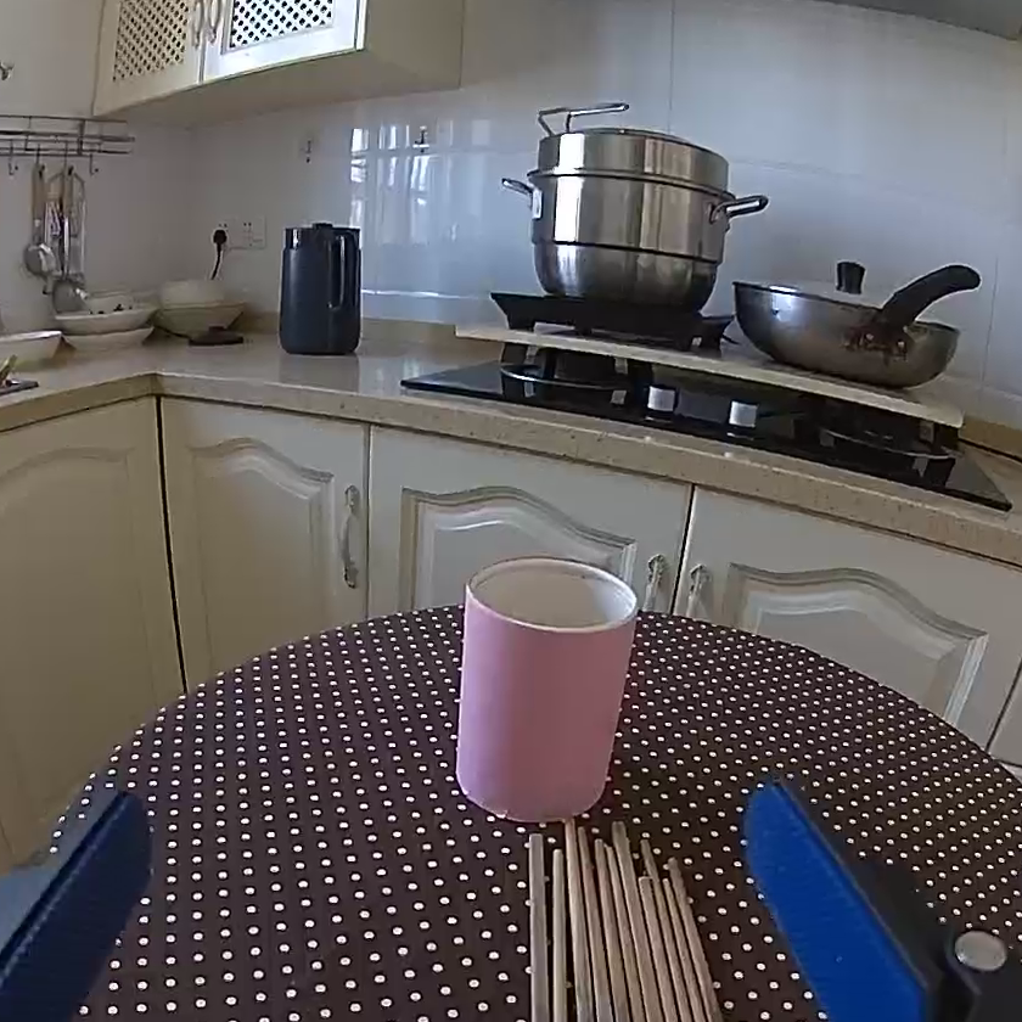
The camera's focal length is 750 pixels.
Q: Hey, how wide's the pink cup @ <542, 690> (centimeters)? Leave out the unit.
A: 7.7
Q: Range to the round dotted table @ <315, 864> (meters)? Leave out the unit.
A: 0.325
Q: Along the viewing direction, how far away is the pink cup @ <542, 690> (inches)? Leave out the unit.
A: 13.0
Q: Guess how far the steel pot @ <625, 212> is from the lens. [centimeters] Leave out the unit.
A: 85.7
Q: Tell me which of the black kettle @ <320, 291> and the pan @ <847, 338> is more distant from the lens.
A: black kettle
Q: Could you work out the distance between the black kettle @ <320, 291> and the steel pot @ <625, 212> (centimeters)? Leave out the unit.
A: 55.6
